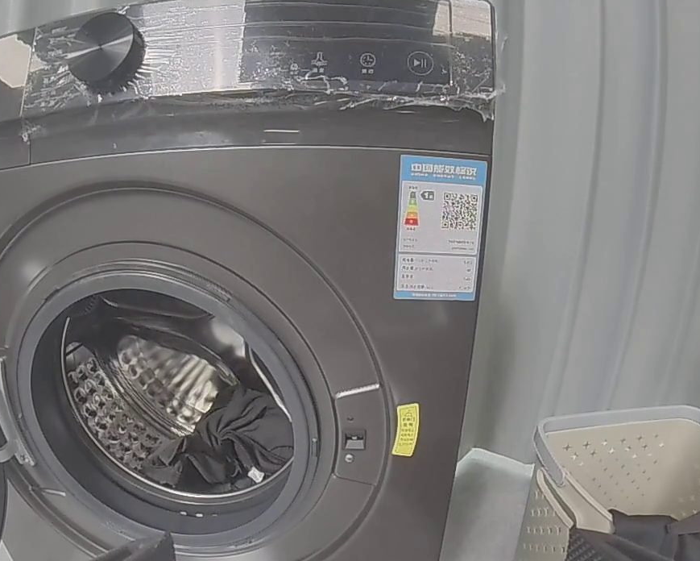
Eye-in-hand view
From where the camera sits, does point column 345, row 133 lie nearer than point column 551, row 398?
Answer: yes
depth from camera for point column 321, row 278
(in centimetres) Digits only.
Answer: 33
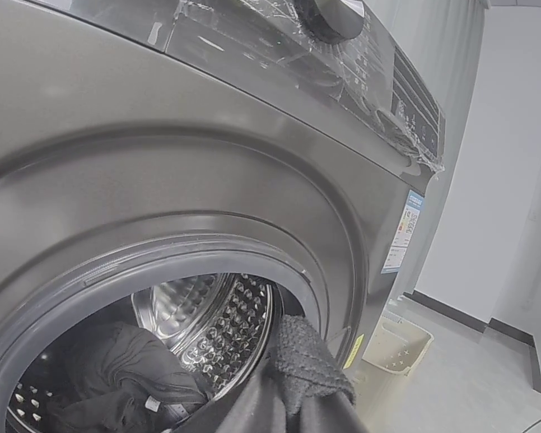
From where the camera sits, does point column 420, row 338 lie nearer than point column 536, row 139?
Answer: yes
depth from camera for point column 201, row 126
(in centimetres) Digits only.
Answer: 15
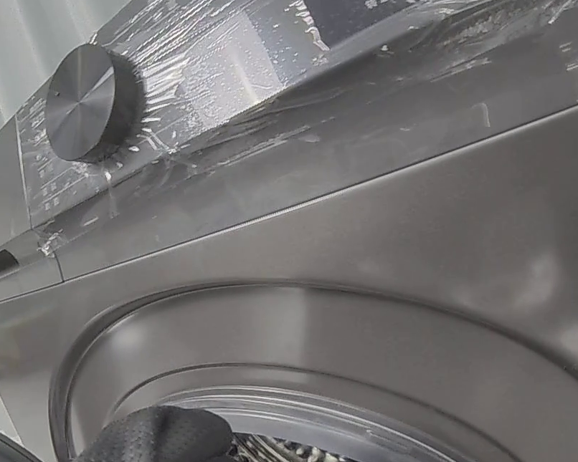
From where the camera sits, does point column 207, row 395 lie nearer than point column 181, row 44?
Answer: no
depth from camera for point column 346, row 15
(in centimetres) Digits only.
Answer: 12
